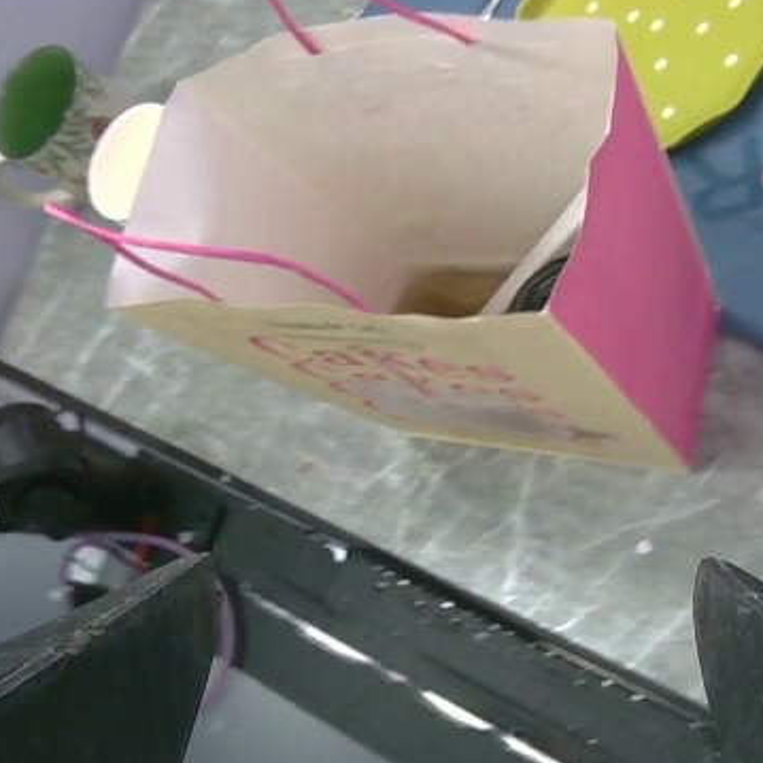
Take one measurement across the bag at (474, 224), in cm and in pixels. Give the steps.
Actual size ~ 27.3 cm
Opposite edges: (141, 182), (700, 253)
Size in pixels = sqrt((700 - 141)**2 + (253 - 182)**2) = 563 px
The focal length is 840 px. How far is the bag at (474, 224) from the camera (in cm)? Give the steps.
Distance from the camera = focal length * actual size / size in pixels = 840 * 27.3 / 563 = 40.7 cm
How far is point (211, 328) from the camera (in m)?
0.38
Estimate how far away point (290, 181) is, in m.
0.45
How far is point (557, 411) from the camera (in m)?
0.41
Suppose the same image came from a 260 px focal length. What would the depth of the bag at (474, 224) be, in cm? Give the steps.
Distance from the camera = focal length * actual size / size in pixels = 260 * 27.3 / 563 = 12.6 cm
